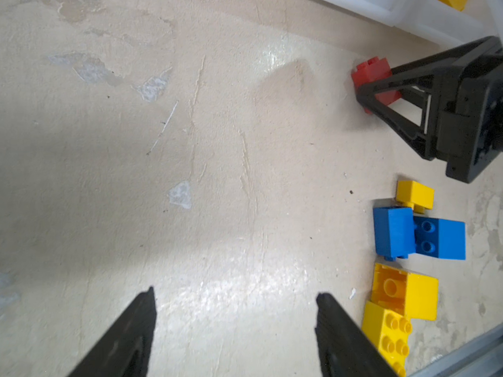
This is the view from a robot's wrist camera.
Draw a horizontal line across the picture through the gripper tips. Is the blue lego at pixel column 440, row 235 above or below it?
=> Above.
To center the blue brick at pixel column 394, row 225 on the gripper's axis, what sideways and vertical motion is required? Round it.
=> Right: 6 in, then down: 3 in.
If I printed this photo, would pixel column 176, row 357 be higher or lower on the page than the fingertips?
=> Lower.
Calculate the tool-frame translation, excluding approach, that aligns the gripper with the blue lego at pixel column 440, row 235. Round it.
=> Right: 7 in, then down: 3 in.
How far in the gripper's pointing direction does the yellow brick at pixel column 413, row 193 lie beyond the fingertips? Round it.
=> 6 in.
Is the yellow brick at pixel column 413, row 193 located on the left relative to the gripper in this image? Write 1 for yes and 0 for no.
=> 0
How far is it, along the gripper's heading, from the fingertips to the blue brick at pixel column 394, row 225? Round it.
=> 5 in.
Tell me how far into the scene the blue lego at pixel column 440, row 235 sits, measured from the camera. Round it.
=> 9 in.
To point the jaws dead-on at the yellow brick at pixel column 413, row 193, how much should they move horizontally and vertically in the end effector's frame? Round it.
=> Right: 7 in, then down: 2 in.
